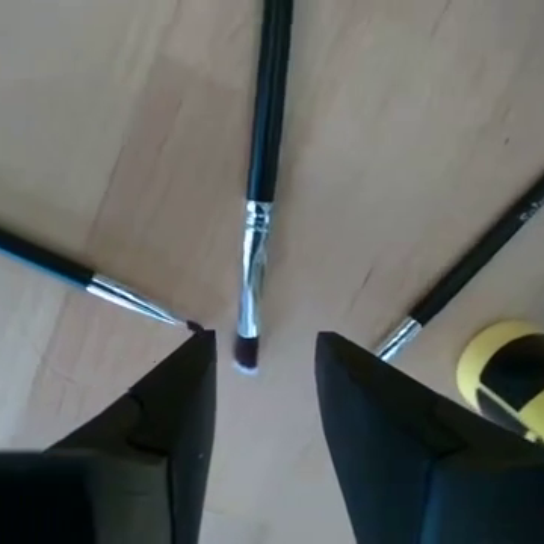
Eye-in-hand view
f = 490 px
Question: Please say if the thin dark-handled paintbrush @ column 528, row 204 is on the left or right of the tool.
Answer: Right.

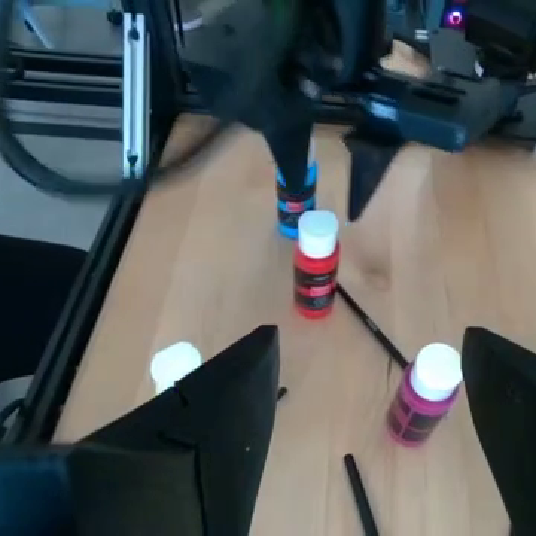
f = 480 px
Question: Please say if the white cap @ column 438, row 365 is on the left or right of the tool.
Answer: Right.

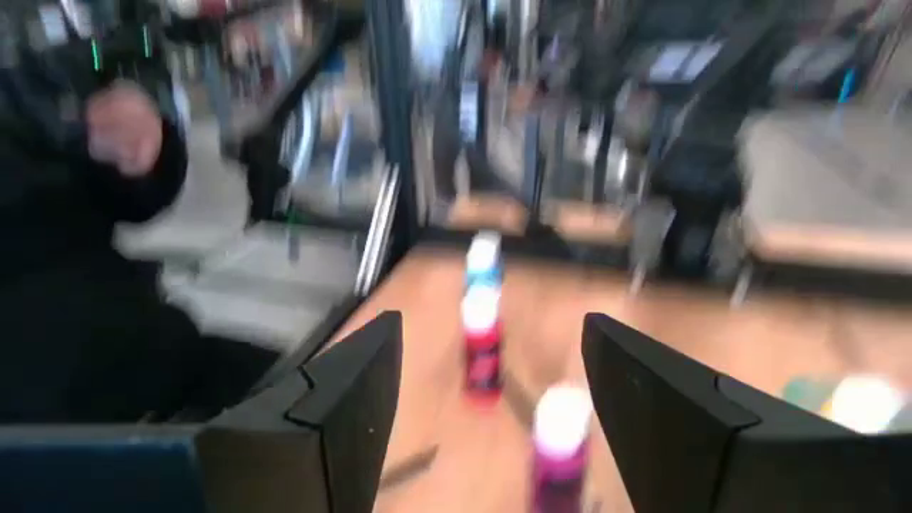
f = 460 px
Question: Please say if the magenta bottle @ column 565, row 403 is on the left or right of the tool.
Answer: Right.

